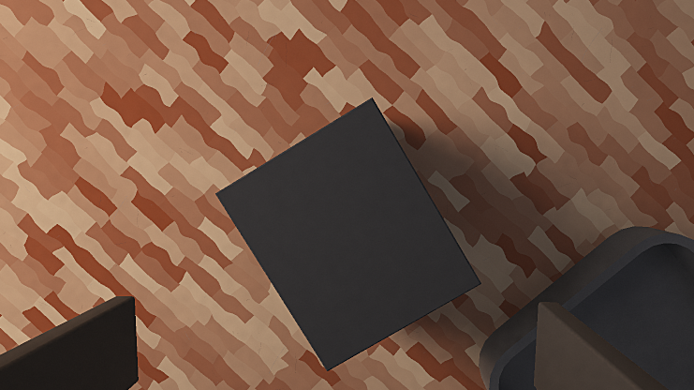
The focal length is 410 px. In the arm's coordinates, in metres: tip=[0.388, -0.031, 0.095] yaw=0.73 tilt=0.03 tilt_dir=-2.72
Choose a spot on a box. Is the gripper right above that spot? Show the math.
Box: at (348, 235)
Going straight down, the gripper lands at: (362, 258)
Error right in the image ≈ -0.006 m
Error up in the image ≈ 0.011 m
Image right, in the arm's axes = (cos(yaw), sin(yaw)) = (cos(0.73), sin(0.73)) = (0.745, 0.667)
Image up, in the arm's axes = (-sin(yaw), cos(yaw)) = (-0.667, 0.745)
Move = error right * image right + error up * image up = -0.006 * (0.745, 0.667) + 0.011 * (-0.667, 0.745) = (-0.012, 0.004) m
Target = tip + move = (0.388, -0.031) + (-0.012, 0.004) = (0.376, -0.027) m
Length of the move = sqrt((-0.012)^2 + 0.004^2) = 0.013 m
Lined up (within 0.02 m)? 0.013 < 0.02, so yes
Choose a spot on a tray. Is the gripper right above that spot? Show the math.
Tray: at (654, 328)
Going straight down, the gripper lands at: (362, 258)
Error right in the image ≈ 0.203 m
Error up in the image ≈ -0.066 m
Image right, in the arm's axes = (cos(yaw), sin(yaw)) = (cos(0.73), sin(0.73)) = (0.745, 0.667)
Image up, in the arm's axes = (-sin(yaw), cos(yaw)) = (-0.667, 0.745)
Move = error right * image right + error up * image up = 0.203 * (0.745, 0.667) + (-0.066) * (-0.667, 0.745) = (0.195, 0.086) m
Target = tip + move = (0.388, -0.031) + (0.195, 0.086) = (0.583, 0.055) m
Length of the move = sqrt(0.195^2 + 0.086^2) = 0.213 m
Lined up (within 0.02 m)? 0.213 >= 0.02, so no
